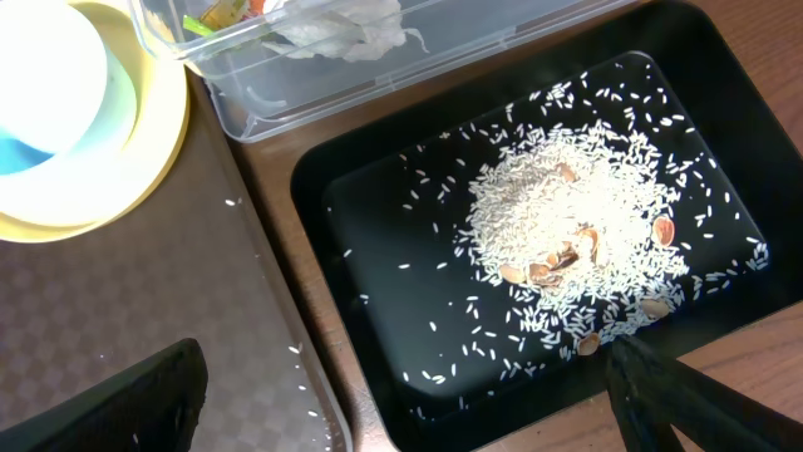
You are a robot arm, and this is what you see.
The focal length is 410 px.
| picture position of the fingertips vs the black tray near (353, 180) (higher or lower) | lower |
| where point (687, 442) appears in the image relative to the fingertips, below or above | below |
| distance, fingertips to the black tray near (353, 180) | 19 cm |
